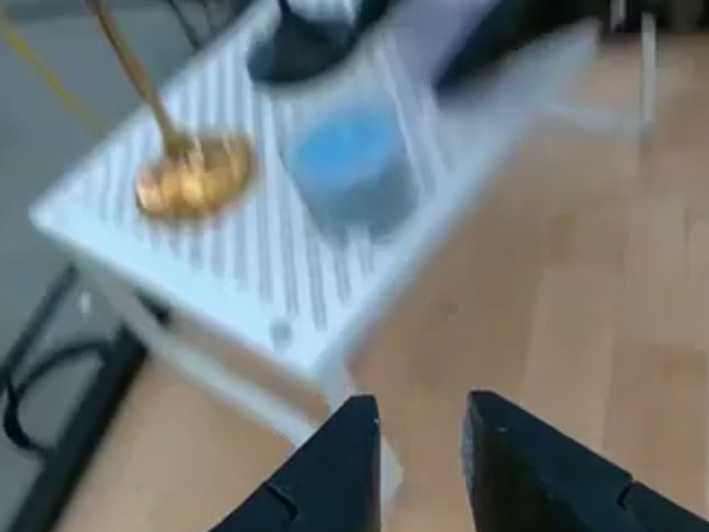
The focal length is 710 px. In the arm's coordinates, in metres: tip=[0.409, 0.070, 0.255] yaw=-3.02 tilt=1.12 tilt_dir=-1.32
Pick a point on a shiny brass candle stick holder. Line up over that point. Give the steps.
Shiny brass candle stick holder: pixel (195, 180)
Spot straight below the gripper: below the picture
Gap right in the picture ≈ -0.115 m
Gap up in the picture ≈ 0.219 m
Picture right, in the arm's axes = (cos(yaw), sin(yaw)) = (cos(-3.02), sin(-3.02)) = (-0.993, -0.121)
Picture up, in the arm's axes = (-sin(yaw), cos(yaw)) = (0.121, -0.993)
Move = gap right × picture right + gap up × picture up = -0.115 × (-0.993, -0.121) + 0.219 × (0.121, -0.993) = (0.141, -0.204) m
New position = tip + move = (0.409, 0.070) + (0.141, -0.204) = (0.550, -0.134) m
Distance to move = √(0.141² + (-0.204)²) = 0.248 m
Lined up before the move (within 0.02 m)? 0.248 ≥ 0.02, so no
